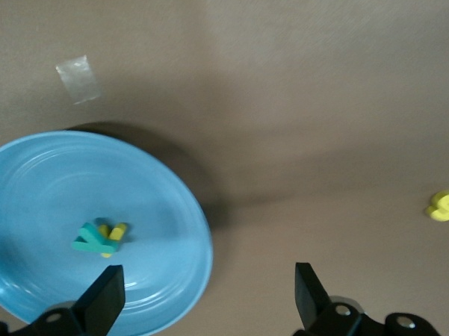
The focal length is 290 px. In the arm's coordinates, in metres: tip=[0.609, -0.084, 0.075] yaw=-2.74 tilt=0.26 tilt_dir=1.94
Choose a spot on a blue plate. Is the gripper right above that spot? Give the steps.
Blue plate: at (48, 179)
Where the gripper would land: (217, 200)
Gap right in the picture ≈ -0.135 m
Gap up in the picture ≈ 0.025 m
Picture right, in the arm's axes = (cos(yaw), sin(yaw)) = (cos(-2.74), sin(-2.74)) = (-0.920, -0.391)
Picture up, in the arm's axes = (-sin(yaw), cos(yaw)) = (0.391, -0.920)
Move = gap right × picture right + gap up × picture up = -0.135 × (-0.920, -0.391) + 0.025 × (0.391, -0.920) = (0.134, 0.030) m
New position = tip + move = (0.609, -0.084) + (0.134, 0.030) = (0.743, -0.054) m
Length of the move = √(0.134² + 0.030²) = 0.137 m
Lined up (within 0.02 m)? 0.137 ≥ 0.02, so no
